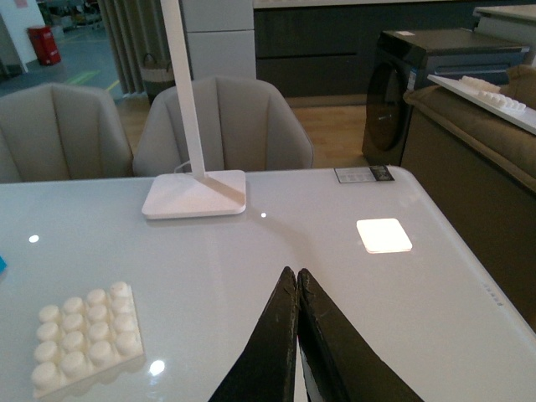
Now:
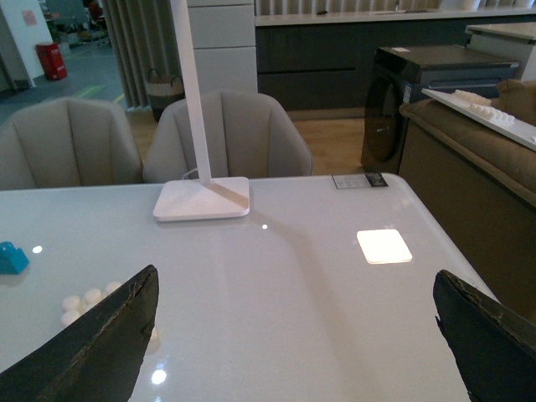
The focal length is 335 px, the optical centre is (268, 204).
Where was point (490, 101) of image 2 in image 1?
[499, 88]
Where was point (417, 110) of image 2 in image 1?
[422, 97]
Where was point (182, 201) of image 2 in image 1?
[174, 197]
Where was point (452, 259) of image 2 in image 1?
[464, 261]
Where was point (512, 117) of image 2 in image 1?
[524, 105]
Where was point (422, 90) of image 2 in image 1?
[428, 76]
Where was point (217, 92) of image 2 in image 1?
[212, 78]
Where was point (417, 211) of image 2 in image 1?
[425, 208]
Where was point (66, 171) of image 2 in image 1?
[53, 162]
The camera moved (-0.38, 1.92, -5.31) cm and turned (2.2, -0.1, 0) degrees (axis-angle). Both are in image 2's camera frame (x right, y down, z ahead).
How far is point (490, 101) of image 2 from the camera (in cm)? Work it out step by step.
Match in image 1: (499, 88)
Lens distortion: small
Without the rotation = (499, 88) rotated by (-2.2, 0.1, 0) degrees = (497, 102)
Disparity in x = 497 - 490 = 7 px, too small to triangulate
Depth by eye ≈ 155.6 cm
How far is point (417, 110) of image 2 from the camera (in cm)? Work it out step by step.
Match in image 1: (422, 97)
Lens distortion: small
Without the rotation = (422, 97) rotated by (-2.2, 0.1, 0) degrees = (421, 111)
Disparity in x = 421 - 417 = 4 px, too small to triangulate
Depth by eye ≈ 169.0 cm
